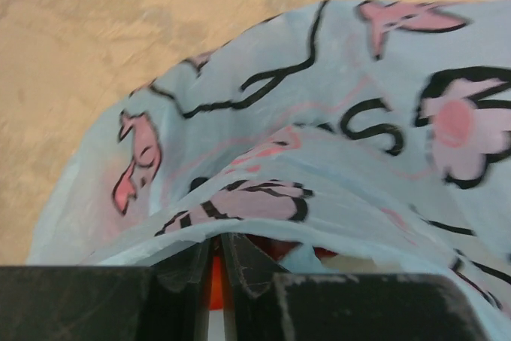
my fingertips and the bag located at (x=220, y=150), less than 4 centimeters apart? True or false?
false
